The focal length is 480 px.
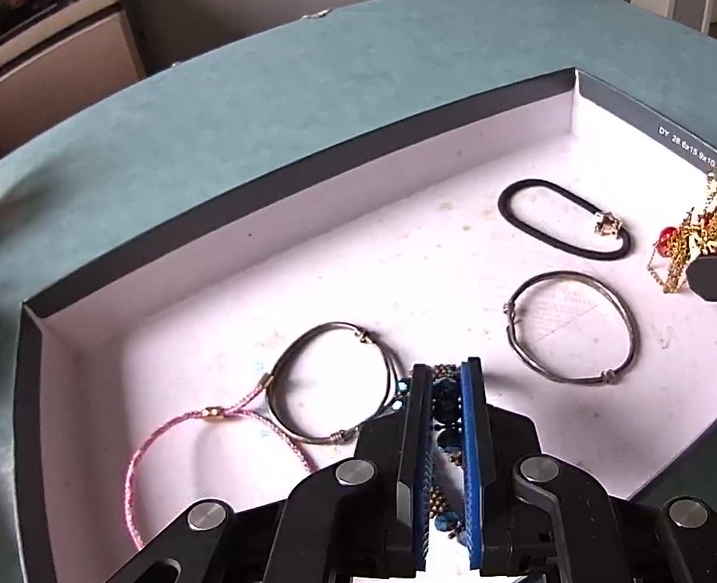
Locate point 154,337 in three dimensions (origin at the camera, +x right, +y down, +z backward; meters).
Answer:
(-0.090, 0.021, -0.197)

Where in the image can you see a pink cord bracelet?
(168, 447)

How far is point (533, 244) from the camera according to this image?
0.619 ft

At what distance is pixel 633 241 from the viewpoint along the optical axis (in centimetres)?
17.9

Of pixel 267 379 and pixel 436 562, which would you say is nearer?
pixel 436 562

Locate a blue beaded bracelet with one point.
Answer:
[445,408]

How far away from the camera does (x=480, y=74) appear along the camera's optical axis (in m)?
0.30

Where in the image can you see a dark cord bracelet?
[332, 385]

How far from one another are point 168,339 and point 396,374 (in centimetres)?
10.0

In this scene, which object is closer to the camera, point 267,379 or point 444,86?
point 267,379

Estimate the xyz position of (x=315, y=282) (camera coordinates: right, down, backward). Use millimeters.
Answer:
(-18, -3, -198)

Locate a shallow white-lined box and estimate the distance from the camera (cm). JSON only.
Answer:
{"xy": [293, 205], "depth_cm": 20.2}

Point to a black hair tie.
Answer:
(559, 213)

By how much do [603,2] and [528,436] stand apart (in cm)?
50.3

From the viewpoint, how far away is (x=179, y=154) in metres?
0.30

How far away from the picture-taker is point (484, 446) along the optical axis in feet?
0.28

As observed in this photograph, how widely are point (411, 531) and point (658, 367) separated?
0.12 meters

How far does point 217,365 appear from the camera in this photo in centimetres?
18.1

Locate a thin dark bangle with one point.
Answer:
(570,326)

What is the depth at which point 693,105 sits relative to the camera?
0.24 meters

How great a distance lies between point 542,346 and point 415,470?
95 mm

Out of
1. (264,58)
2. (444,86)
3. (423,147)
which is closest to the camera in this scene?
(423,147)

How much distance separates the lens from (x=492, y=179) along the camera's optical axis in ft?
0.72
